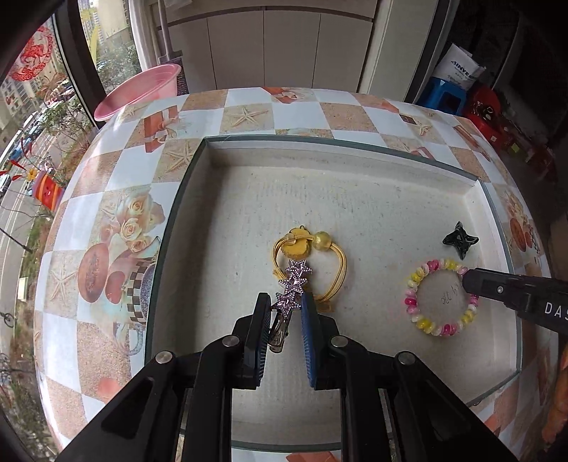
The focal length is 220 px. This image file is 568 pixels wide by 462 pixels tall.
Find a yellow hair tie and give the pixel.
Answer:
(304, 249)

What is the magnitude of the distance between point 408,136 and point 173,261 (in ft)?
0.98

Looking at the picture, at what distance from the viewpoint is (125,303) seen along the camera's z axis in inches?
5.11

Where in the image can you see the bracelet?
[422, 320]

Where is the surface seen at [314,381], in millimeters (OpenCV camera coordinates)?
(10, 47, 64)

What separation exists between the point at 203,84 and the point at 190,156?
4.035 feet

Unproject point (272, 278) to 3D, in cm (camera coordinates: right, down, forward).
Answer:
(-1.0, 2.4, 14.7)

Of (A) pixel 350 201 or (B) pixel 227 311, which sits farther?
(A) pixel 350 201

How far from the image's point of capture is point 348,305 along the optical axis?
5.51 inches

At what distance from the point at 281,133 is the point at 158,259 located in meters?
0.18

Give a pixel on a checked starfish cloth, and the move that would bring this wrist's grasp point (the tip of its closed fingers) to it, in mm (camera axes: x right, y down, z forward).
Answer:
[249, 114], offset (-46, -193, 103)

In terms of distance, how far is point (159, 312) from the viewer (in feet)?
0.35

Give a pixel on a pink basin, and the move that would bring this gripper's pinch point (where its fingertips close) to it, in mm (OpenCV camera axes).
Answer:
(142, 89), offset (-651, -729, 513)

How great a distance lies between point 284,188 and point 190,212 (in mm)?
78

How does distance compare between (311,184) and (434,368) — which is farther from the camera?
(311,184)

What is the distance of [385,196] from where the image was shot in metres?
0.18

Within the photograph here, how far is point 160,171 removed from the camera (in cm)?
18.5

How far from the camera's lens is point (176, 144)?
203 millimetres

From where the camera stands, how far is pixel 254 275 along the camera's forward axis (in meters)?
0.15

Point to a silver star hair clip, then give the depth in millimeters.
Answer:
(293, 284), 135 millimeters

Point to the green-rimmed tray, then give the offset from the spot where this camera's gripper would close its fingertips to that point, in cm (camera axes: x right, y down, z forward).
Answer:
(178, 213), offset (-7.2, -5.4, 0.3)

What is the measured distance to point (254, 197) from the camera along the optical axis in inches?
6.91

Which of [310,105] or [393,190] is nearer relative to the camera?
[393,190]
